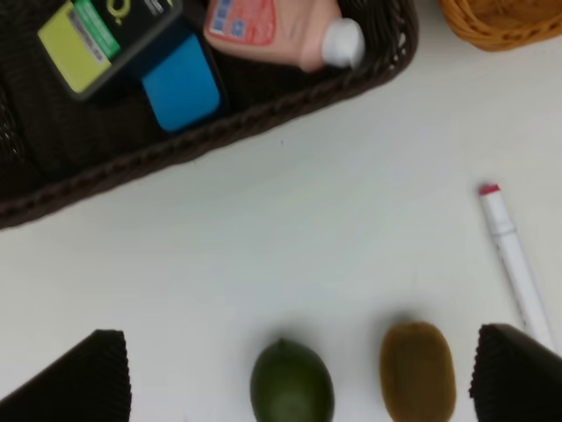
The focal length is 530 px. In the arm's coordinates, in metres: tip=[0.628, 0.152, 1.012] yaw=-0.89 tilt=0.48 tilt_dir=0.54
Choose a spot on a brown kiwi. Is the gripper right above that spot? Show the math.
Brown kiwi: at (416, 360)
Spot straight below the gripper: (262, 280)
Error right in the picture ≈ 0.102 m
Error up in the picture ≈ -0.052 m
Picture right, in the arm's axes = (cos(yaw), sin(yaw)) = (cos(-0.89), sin(-0.89)) = (0.629, -0.777)
Picture up, in the arm's axes = (-sin(yaw), cos(yaw)) = (0.777, 0.629)
Move = error right × picture right + error up × picture up = 0.102 × (0.629, -0.777) + (-0.052) × (0.777, 0.629) = (0.024, -0.112) m
Target = tip + move = (0.628, 0.152) + (0.024, -0.112) = (0.652, 0.040) m
Distance to move = √(0.024² + (-0.112)²) = 0.115 m
Lined up (within 0.02 m)? 0.115 ≥ 0.02, so no
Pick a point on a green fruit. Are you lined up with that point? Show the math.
Green fruit: at (291, 390)
Spot straight below the gripper: (262, 280)
Error right in the picture ≈ 0.018 m
Error up in the picture ≈ -0.067 m
Picture right, in the arm's axes = (cos(yaw), sin(yaw)) = (cos(-0.89), sin(-0.89)) = (0.629, -0.777)
Picture up, in the arm's axes = (-sin(yaw), cos(yaw)) = (0.777, 0.629)
Move = error right × picture right + error up × picture up = 0.018 × (0.629, -0.777) + (-0.067) × (0.777, 0.629) = (-0.041, -0.056) m
Target = tip + move = (0.628, 0.152) + (-0.041, -0.056) = (0.587, 0.096) m
Distance to move = √((-0.041)² + (-0.056)²) = 0.069 m
Lined up (within 0.02 m)? 0.069 ≥ 0.02, so no
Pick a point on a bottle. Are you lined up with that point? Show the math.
Bottle: at (305, 34)
Spot straight below the gripper: (262, 280)
Error right in the picture ≈ 0.022 m
Error up in the picture ≈ 0.145 m
Picture right, in the arm's axes = (cos(yaw), sin(yaw)) = (cos(-0.89), sin(-0.89)) = (0.629, -0.777)
Picture up, in the arm's axes = (-sin(yaw), cos(yaw)) = (0.777, 0.629)
Move = error right × picture right + error up × picture up = 0.022 × (0.629, -0.777) + 0.145 × (0.777, 0.629) = (0.127, 0.074) m
Target = tip + move = (0.628, 0.152) + (0.127, 0.074) = (0.755, 0.226) m
Distance to move = √(0.127² + 0.074²) = 0.147 m
Lined up (within 0.02 m)? 0.147 ≥ 0.02, so no
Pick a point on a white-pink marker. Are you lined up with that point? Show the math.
White-pink marker: at (502, 228)
Spot straight below the gripper: (262, 280)
Error right in the picture ≈ 0.180 m
Error up in the picture ≈ 0.038 m
Picture right, in the arm's axes = (cos(yaw), sin(yaw)) = (cos(-0.89), sin(-0.89)) = (0.629, -0.777)
Picture up, in the arm's axes = (-sin(yaw), cos(yaw)) = (0.777, 0.629)
Move = error right × picture right + error up × picture up = 0.180 × (0.629, -0.777) + 0.038 × (0.777, 0.629) = (0.143, -0.116) m
Target = tip + move = (0.628, 0.152) + (0.143, -0.116) = (0.771, 0.036) m
Distance to move = √(0.143² + (-0.116)²) = 0.184 m
Lined up (within 0.02 m)? 0.184 ≥ 0.02, so no
